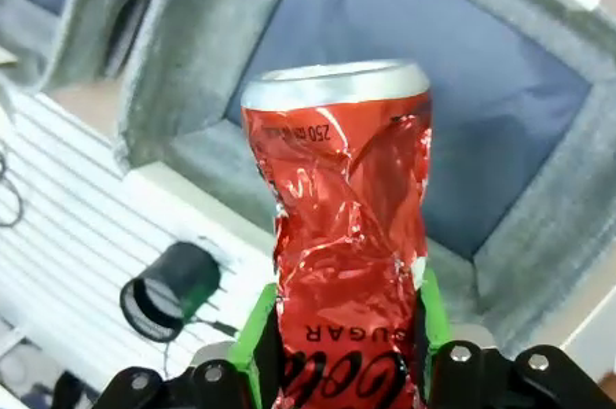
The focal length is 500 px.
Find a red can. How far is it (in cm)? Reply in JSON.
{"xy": [345, 249], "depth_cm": 12.8}
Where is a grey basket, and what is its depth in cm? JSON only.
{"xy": [172, 78], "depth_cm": 31.6}
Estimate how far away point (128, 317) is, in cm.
50.9
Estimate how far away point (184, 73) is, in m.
0.326
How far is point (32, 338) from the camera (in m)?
0.710
